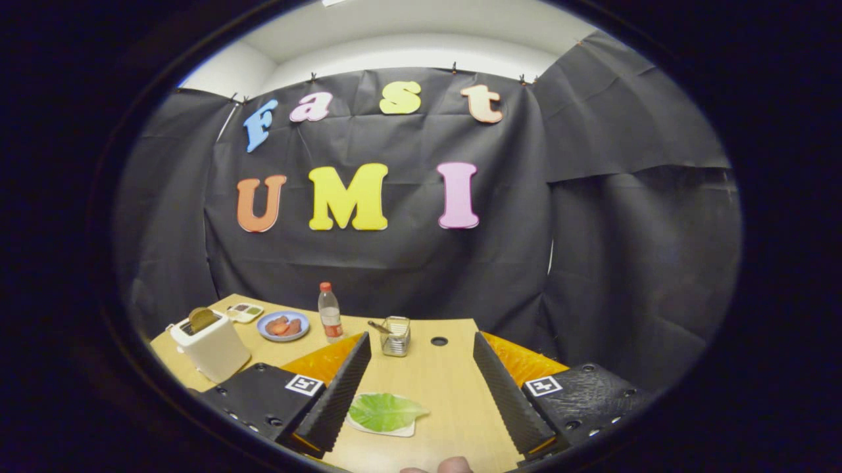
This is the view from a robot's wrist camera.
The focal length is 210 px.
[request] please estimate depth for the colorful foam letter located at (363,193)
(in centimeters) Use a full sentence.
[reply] The colorful foam letter located at (363,193) has a depth from the camera of 83.8 centimetres.
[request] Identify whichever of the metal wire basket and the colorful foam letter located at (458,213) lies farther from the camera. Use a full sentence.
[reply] From the camera's viewpoint, the farther of the metal wire basket and the colorful foam letter located at (458,213) is the colorful foam letter.
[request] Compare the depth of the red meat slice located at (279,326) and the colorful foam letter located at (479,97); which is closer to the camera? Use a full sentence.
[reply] In the depth comparison of the red meat slice located at (279,326) and the colorful foam letter located at (479,97), the closer one is the red meat slice.
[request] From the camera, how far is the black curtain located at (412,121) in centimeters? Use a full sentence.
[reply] The image puts the black curtain located at (412,121) at a depth of 80.3 centimetres.
